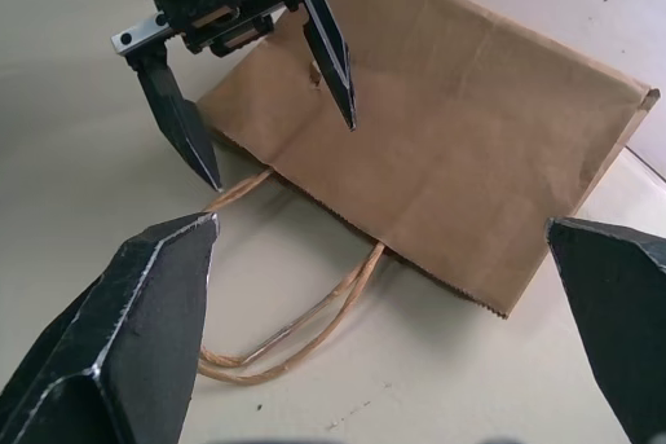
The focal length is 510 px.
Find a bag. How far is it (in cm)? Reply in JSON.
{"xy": [480, 149], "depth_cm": 25.7}
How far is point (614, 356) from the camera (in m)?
0.080
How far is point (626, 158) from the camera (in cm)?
29.2
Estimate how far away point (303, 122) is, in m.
0.286
